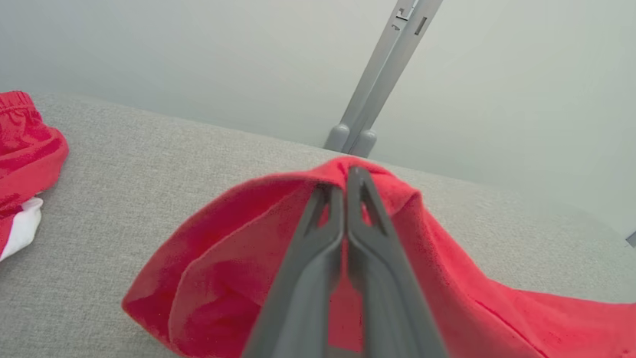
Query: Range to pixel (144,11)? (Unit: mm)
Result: Depth: 595 millimetres.
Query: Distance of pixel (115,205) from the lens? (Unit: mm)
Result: Roughly 316 millimetres.
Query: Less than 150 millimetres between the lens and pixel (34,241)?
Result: No
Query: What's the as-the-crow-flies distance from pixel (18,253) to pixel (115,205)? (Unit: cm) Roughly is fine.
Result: About 7 centimetres, straight-line.
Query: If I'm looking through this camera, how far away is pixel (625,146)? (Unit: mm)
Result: Estimated at 909 millimetres.
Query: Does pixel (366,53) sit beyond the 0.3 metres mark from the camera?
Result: Yes
